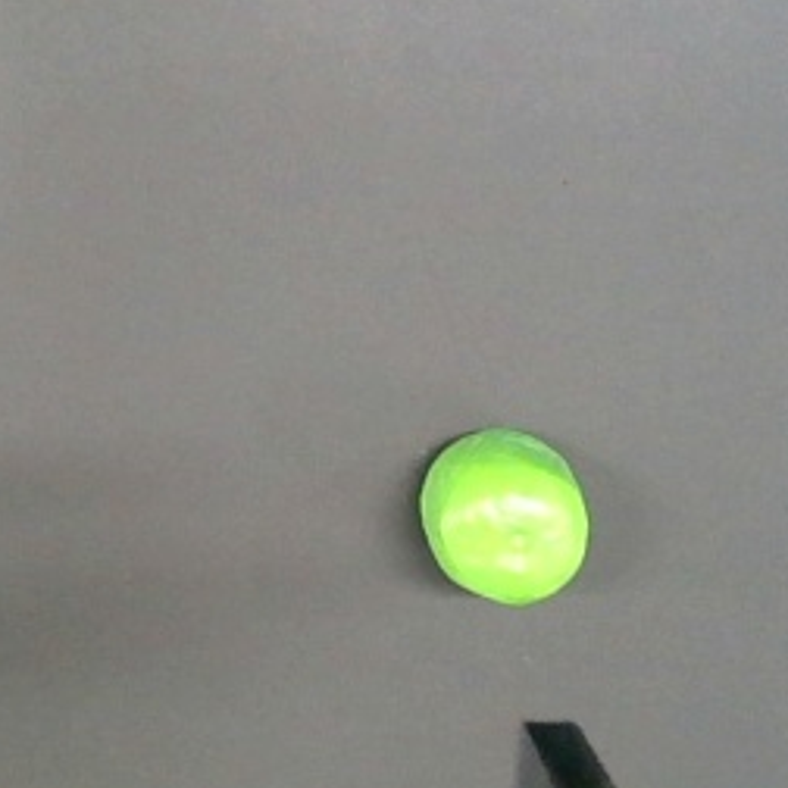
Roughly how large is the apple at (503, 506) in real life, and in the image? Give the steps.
Actual size ≈ 8.1 cm
Endpoints: (503, 429), (503, 605)
Size in pixels = 605 − 429 = 176 px
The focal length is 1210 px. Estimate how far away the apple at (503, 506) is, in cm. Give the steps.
Distance = focal length × actual size / size in pixels = 1210 × 8.1 / 176 = 55.7 cm
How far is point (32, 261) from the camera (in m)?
0.588
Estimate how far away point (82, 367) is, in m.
0.596
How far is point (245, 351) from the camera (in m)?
0.592
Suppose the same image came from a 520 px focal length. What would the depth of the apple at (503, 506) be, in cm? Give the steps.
Distance = focal length × actual size / size in pixels = 520 × 8.1 / 176 = 23.9 cm
